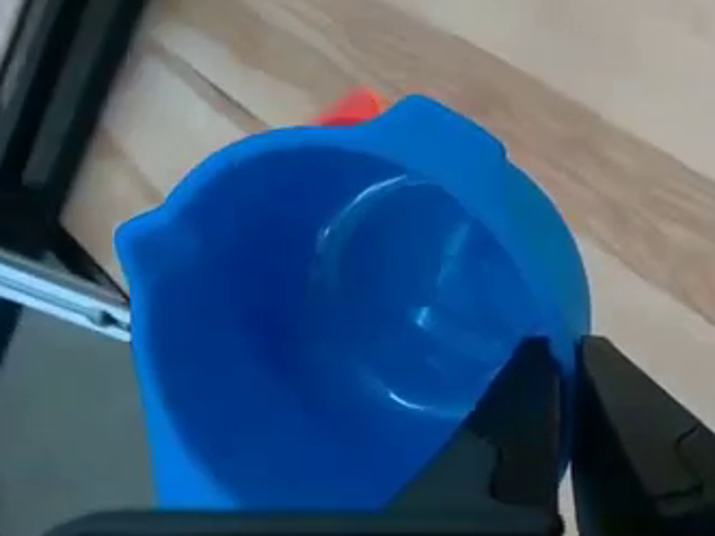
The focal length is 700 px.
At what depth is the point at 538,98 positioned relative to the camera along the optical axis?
292 millimetres

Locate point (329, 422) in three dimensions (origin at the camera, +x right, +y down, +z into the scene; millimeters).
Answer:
(-5, 30, 141)

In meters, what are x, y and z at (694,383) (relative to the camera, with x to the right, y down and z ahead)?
(0.125, 0.043, 0.244)

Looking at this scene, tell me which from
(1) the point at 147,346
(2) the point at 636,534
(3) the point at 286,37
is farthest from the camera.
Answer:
(3) the point at 286,37

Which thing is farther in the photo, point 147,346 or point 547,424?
point 147,346

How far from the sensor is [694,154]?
247mm

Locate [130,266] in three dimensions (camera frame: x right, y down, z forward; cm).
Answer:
(-3.7, 0.0, 12.7)

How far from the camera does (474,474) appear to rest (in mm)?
64

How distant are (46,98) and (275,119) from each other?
194 millimetres

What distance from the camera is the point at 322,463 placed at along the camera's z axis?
135mm

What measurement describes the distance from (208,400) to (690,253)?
7.52 inches

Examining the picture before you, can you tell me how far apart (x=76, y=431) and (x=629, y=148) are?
1.837 metres

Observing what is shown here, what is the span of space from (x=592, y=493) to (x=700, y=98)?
0.218 metres

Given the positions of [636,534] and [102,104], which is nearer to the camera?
[636,534]

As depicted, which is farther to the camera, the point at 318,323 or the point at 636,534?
the point at 318,323

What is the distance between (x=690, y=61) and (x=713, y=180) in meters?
0.048

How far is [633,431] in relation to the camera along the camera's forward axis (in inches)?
2.76

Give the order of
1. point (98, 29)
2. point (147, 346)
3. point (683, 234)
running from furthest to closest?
1. point (98, 29)
2. point (683, 234)
3. point (147, 346)

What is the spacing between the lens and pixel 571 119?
0.281m

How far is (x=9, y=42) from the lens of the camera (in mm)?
529

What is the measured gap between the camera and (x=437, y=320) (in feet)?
0.459

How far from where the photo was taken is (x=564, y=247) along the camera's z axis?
0.111 meters

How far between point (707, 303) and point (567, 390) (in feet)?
0.606
